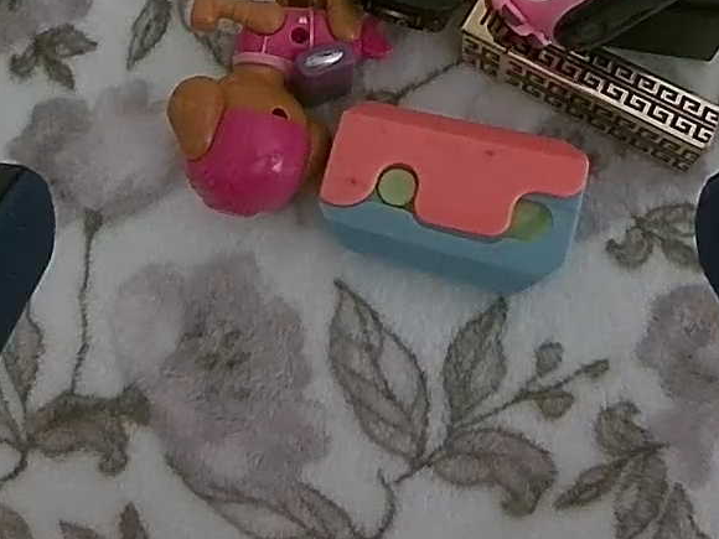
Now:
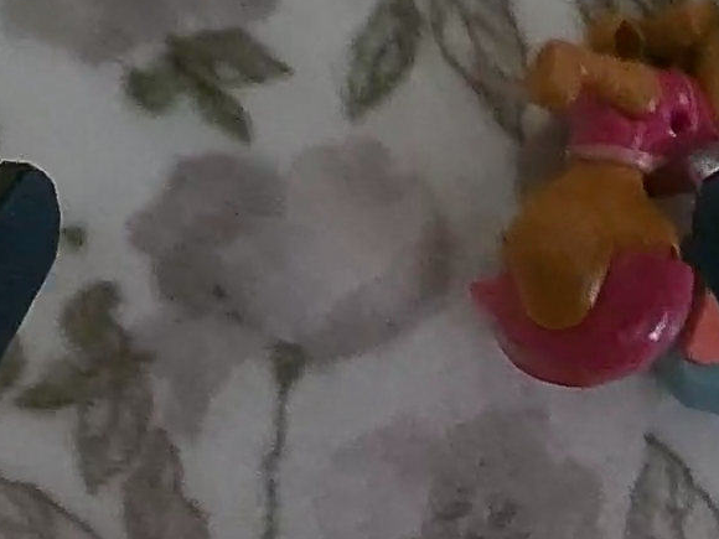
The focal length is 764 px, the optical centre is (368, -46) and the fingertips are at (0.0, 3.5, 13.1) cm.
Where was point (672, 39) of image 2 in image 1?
out of view
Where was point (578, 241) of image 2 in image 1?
[202, 104]
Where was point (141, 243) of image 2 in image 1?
[14, 156]
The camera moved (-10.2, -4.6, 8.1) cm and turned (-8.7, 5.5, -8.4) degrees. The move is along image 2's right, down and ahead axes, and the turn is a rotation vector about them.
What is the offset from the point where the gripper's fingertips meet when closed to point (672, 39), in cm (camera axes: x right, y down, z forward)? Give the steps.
In image 1: out of view, so can't triangulate
Depth: about 14.9 cm
Right of the camera: about 6.3 cm
Down from the camera: about 1.8 cm
Offset = (right, down, depth) - fingertips = (6.3, 1.8, 14.9) - (0.0, 3.5, 13.1) = (6.3, -1.7, 1.8) cm
Is that point where the fingertips would close? no
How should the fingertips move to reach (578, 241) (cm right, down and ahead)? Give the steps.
In image 1: (202, 104)
Lens distortion: significant, but it mostly cancels in the depth
With the camera's turn undone = (202, 104) rotated by (8.7, -5.5, 8.4) degrees = (115, -43)
Parallax in x = 115 - 578 = -463 px
Pixels from centre = 115 - 368 = -253 px
Depth = (focal length * move right - pixels from centre * move ahead) / parallax = (764 * (-10.2) - (-253) * 8.1) / (-463) = (-7792.8 - (-2049.3)) / (-463) = -5743.5 / (-463) = 12.4 cm
Right of the camera: about 3.7 cm
Down from the camera: about 5.0 cm
Offset = (right, down, depth) - fingertips = (3.7, 5.0, 12.4) - (0.0, 3.5, 13.1) = (3.7, 1.5, -0.7) cm
Is that point where the fingertips would close? maybe
